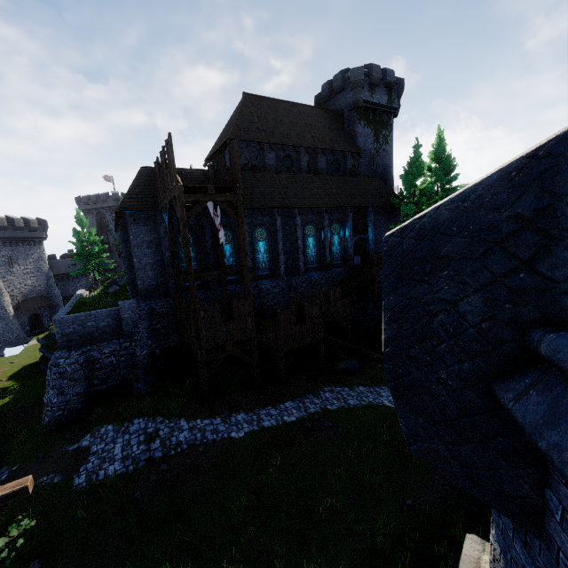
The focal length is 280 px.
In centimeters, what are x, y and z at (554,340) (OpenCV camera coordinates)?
(127, 26, 133)

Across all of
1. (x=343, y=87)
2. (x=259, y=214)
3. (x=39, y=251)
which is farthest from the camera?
(x=39, y=251)

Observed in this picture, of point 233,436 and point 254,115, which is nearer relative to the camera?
point 233,436

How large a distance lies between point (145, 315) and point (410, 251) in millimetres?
19474

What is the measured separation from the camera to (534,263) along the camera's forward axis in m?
1.45

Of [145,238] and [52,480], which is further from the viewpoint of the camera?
[145,238]

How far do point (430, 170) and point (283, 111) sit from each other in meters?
17.1

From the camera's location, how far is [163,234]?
19.2 m

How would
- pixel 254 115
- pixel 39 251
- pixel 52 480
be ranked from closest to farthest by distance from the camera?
1. pixel 52 480
2. pixel 254 115
3. pixel 39 251

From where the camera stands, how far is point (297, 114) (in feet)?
96.6

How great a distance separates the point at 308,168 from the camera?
2825 centimetres

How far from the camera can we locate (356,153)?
31.4 metres

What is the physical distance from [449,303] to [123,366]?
19862mm

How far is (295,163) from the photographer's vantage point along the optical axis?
2769cm

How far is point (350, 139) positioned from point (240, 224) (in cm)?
2297

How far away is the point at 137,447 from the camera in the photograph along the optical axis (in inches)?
487

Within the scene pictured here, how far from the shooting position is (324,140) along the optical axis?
29.2 meters

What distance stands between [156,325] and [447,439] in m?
19.7

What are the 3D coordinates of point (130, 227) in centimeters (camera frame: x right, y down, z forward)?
(-998, -367, 1852)

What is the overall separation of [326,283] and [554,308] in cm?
2520

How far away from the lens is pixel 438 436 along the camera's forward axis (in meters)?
2.08

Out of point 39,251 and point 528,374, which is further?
point 39,251

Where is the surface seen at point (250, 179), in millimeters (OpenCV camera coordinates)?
(-2750, -8617, 23469)
